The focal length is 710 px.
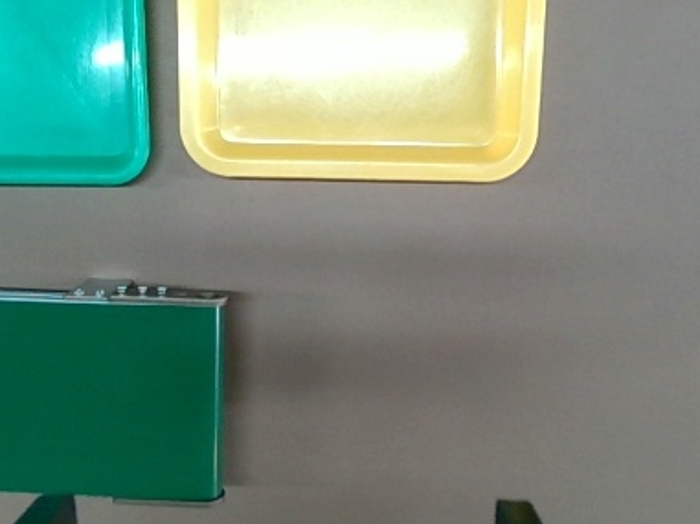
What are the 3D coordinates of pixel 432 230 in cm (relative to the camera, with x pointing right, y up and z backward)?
(6.5, 2.5, -56.0)

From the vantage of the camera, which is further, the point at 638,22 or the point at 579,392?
the point at 579,392

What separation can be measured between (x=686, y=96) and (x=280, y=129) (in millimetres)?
313

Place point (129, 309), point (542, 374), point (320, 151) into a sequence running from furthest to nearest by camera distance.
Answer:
point (542, 374)
point (320, 151)
point (129, 309)

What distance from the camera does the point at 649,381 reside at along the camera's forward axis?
0.583 metres

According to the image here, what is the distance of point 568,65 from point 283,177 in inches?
9.16

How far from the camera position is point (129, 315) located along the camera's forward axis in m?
0.505

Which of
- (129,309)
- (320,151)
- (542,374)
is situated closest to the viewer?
(129,309)

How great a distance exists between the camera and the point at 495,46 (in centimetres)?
53.9

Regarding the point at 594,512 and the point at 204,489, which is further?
the point at 594,512

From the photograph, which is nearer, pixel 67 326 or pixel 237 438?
pixel 67 326

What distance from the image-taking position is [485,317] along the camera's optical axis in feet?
1.878

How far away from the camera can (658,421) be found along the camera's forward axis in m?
0.588

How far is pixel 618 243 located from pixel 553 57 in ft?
0.503

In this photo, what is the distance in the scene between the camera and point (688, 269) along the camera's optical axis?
56.8 cm

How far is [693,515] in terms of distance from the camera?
0.603 m

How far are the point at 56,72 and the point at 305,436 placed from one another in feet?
1.146

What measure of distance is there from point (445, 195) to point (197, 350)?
8.73 inches

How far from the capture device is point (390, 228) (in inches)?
22.05

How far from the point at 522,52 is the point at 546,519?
0.382m

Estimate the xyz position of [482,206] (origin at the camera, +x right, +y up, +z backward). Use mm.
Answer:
(103, 43, -557)

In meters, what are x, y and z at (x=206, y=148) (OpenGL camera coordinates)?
(-0.107, 0.085, -0.528)

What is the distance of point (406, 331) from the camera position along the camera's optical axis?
574mm
